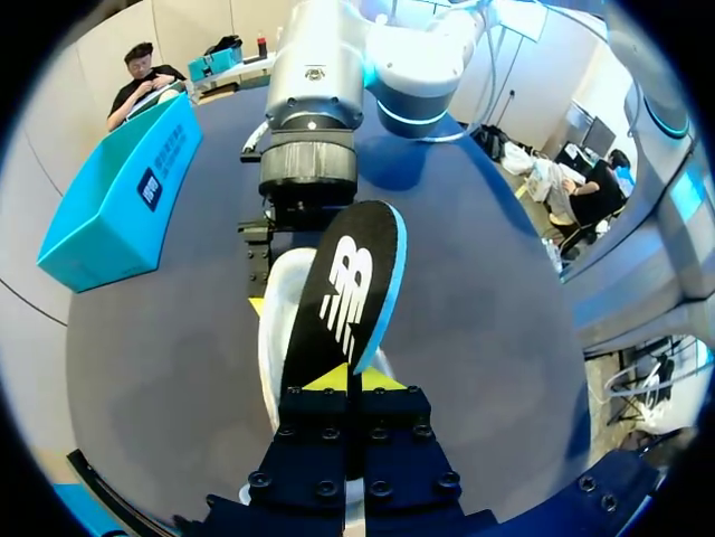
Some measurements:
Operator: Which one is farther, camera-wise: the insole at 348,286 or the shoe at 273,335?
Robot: the shoe
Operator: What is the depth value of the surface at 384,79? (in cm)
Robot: approximately 18.4 centimeters
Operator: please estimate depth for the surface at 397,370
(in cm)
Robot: approximately 23.5 centimeters
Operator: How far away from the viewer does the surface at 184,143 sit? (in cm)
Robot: approximately 33.3 centimeters
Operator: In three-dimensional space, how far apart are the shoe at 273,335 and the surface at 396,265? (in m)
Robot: approximately 0.108 meters
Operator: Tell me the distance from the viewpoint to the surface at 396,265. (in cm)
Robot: approximately 9.3 centimeters
